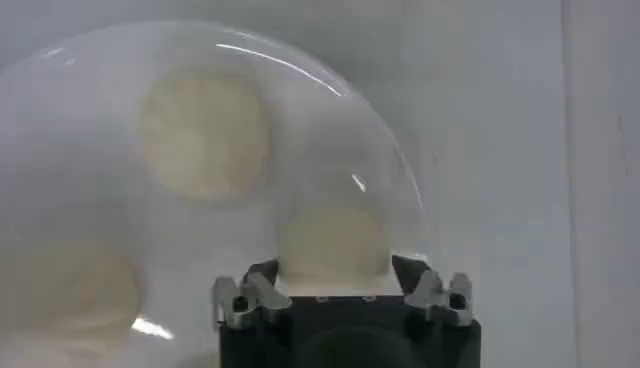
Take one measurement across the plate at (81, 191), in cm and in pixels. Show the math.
Actual span ≈ 20.3 cm
Edge pixels: (59, 239), (353, 90)
Span in the image = sqrt((353 - 59)^2 + (239 - 90)^2) = 330 px
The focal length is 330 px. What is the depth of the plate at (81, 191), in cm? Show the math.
Depth = focal length * actual span / span in the image = 330 * 20.3 / 330 = 20.3 cm
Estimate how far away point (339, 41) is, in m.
0.242
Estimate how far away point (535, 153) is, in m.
0.289
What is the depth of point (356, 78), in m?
0.246
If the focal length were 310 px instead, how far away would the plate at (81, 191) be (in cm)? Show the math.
Depth = focal length * actual span / span in the image = 310 * 20.3 / 330 = 19.1 cm
